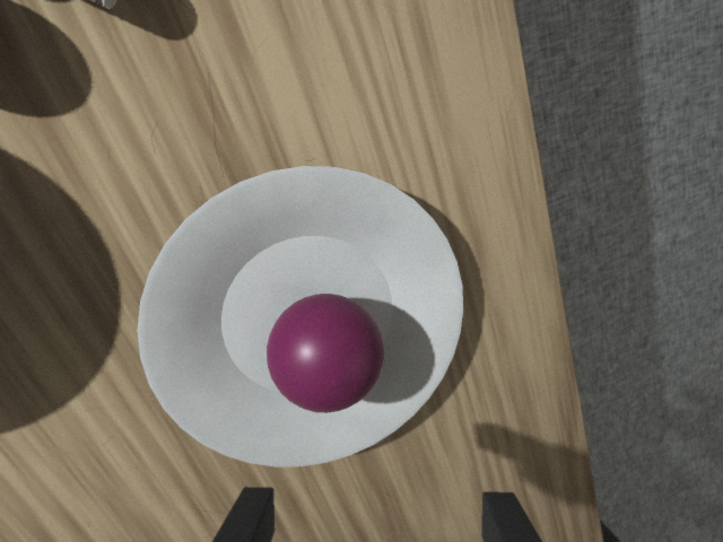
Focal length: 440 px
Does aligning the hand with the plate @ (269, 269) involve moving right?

No.

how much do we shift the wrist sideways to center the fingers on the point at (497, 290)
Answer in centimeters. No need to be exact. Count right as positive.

7

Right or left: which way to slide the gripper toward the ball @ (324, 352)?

left

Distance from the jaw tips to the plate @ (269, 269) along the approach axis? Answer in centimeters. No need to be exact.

10

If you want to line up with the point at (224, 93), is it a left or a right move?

left

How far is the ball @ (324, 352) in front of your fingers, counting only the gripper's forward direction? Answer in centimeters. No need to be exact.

6

